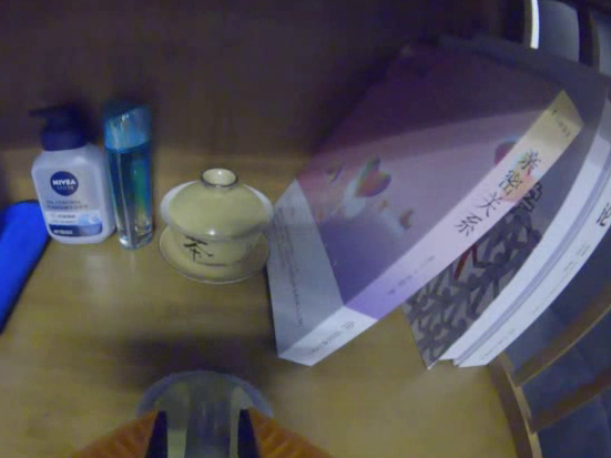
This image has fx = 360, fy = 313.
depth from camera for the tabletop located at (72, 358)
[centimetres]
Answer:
17.3 centimetres
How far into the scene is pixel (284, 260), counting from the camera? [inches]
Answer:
10.0 inches
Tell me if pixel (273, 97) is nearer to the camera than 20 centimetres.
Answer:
Nope
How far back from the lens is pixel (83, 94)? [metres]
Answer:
0.212 metres
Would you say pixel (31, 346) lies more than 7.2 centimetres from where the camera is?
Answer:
Yep
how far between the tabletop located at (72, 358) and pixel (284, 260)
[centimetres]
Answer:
16.4 centimetres
